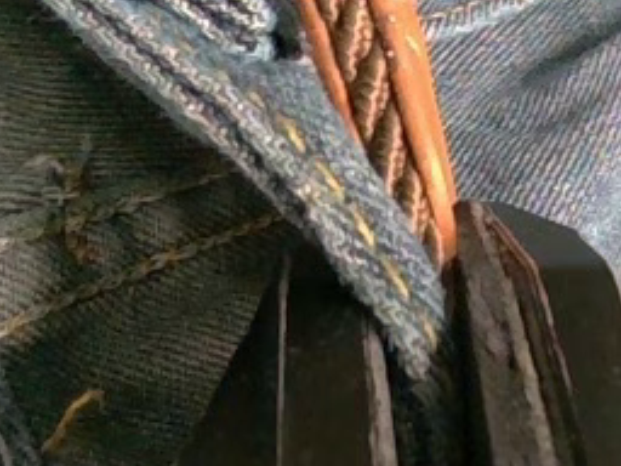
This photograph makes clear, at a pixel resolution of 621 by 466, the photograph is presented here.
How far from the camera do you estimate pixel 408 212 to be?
0.08m

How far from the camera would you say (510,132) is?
121 millimetres

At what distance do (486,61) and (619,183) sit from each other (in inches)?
0.92

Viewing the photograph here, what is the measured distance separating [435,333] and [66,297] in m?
0.04

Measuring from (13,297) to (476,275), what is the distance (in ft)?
0.15

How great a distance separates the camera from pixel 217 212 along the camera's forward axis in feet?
0.34

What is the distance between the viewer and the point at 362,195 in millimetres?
75

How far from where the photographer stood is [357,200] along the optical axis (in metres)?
0.07

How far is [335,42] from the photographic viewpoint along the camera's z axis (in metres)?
0.09

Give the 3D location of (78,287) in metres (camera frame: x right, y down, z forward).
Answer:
(-0.023, 0.005, 0.096)

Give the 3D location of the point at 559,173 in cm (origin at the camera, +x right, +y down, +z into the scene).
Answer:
(3.1, -0.8, 11.9)

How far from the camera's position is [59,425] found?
3.58 inches

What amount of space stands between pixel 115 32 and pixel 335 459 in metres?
0.04

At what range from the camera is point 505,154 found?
0.391 feet

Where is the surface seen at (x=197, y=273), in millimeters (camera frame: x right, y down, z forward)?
(-12, 4, 102)

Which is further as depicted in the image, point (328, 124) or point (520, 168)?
point (520, 168)

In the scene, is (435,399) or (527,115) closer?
(435,399)

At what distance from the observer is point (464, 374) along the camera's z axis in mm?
71

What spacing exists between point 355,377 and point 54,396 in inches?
1.45

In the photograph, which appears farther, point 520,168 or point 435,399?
point 520,168

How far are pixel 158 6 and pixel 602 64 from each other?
7.4 cm
